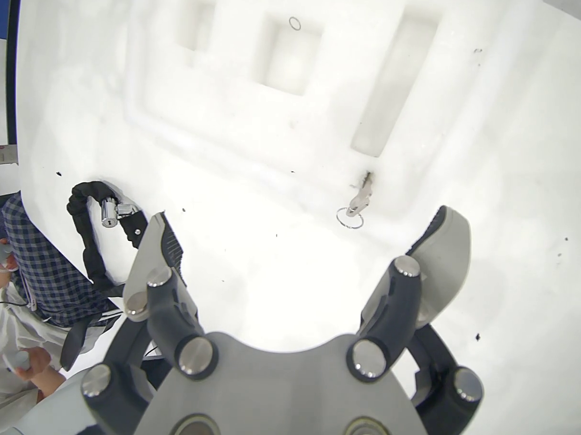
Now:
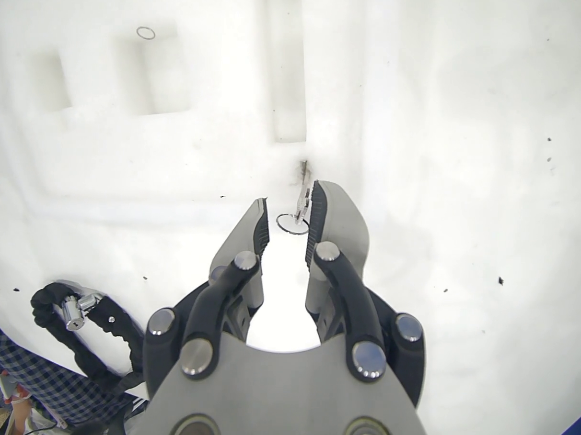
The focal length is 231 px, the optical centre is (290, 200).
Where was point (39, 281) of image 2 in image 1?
[86, 174]
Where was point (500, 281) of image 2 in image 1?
[478, 339]
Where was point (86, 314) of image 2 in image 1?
[119, 218]
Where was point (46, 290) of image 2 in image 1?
[92, 185]
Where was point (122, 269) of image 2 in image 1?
[168, 194]
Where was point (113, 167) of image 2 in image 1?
[215, 112]
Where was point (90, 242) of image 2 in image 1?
[151, 161]
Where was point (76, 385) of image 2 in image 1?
[62, 278]
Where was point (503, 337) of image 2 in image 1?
hidden
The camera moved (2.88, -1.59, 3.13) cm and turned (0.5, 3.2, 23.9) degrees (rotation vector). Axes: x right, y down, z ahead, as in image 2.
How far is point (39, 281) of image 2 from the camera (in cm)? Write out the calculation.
Match in image 1: (86, 174)
Lens distortion: too large to triangulate
Depth by eye ≈ 31.4 cm
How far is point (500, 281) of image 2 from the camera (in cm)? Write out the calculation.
Match in image 1: (478, 339)
Lens distortion: too large to triangulate
Depth by eye ≈ 17.7 cm
